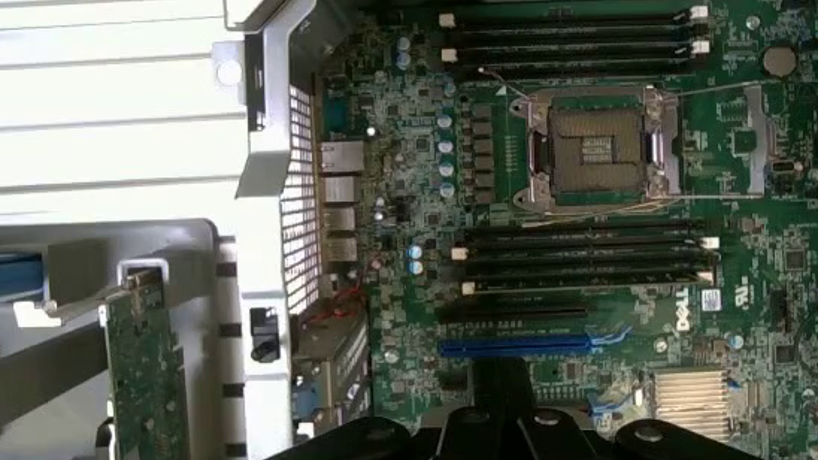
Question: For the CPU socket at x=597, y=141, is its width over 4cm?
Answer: Yes

